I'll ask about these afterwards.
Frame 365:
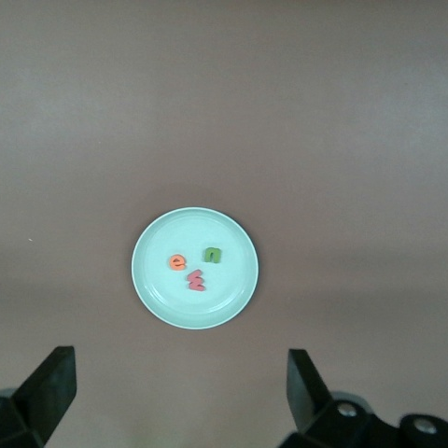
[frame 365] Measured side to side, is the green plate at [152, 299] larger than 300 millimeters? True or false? false
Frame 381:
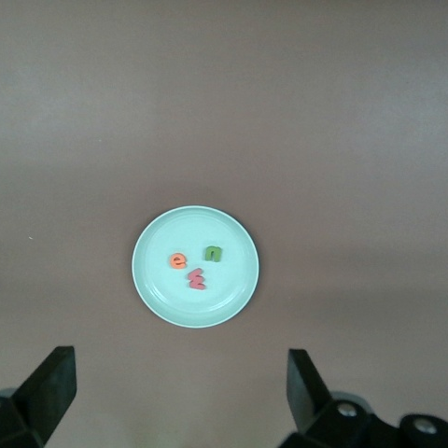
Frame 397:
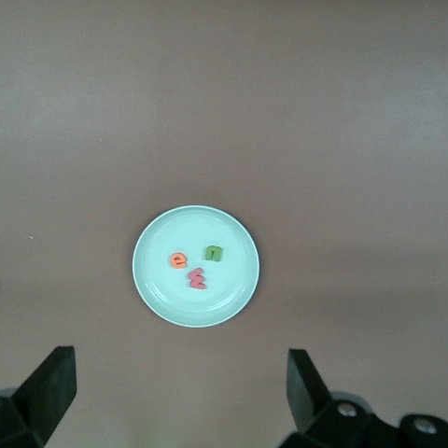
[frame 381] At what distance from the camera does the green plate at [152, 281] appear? 585 millimeters
